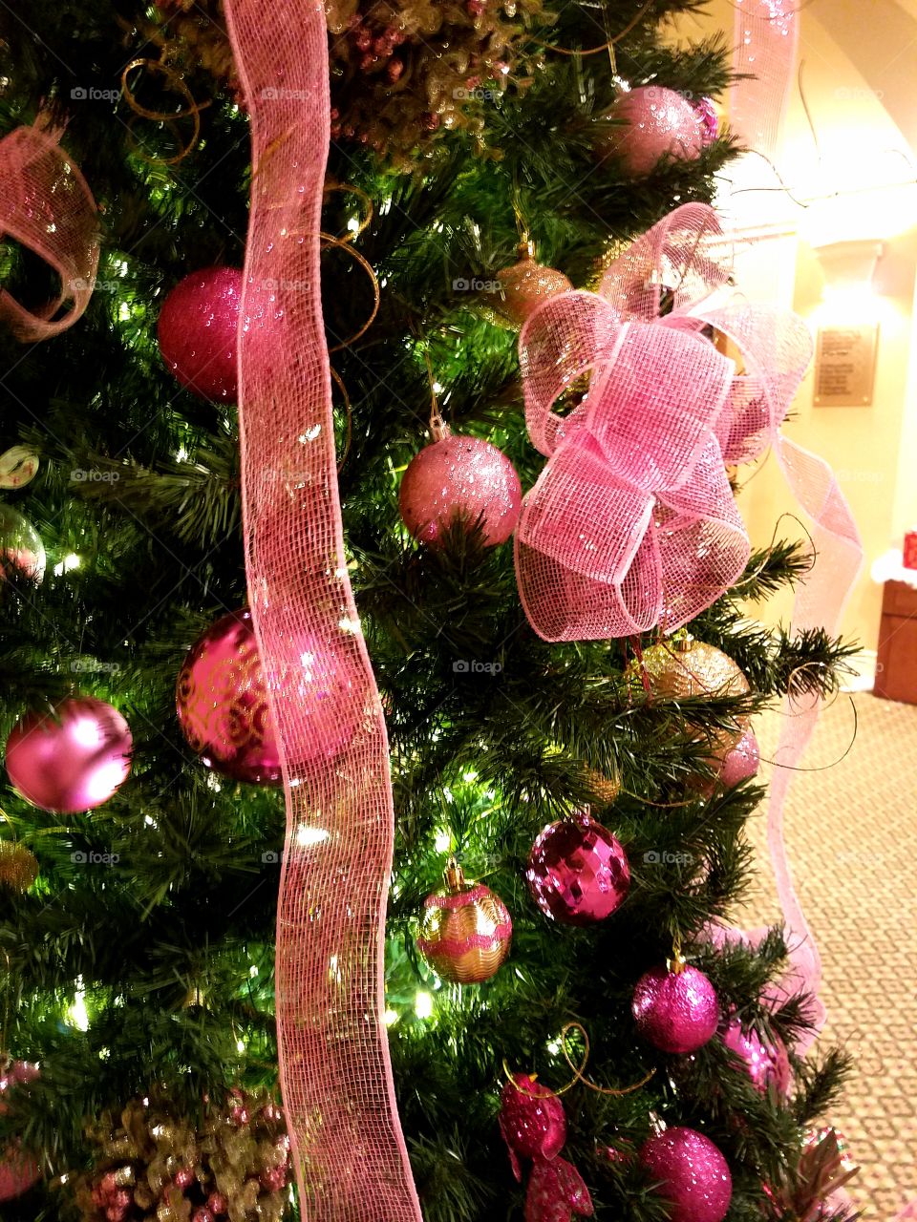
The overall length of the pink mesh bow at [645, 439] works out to 27.5 cm.
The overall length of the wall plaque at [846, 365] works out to 28.5 cm.
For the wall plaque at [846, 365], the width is 20.3 cm.
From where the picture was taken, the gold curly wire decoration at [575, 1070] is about 94.5 cm away.
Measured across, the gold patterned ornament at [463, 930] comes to 6.8 cm.
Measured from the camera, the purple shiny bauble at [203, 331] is 77.2 cm away.
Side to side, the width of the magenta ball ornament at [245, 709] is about 10.9 cm.
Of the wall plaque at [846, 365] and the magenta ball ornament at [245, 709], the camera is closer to the magenta ball ornament.
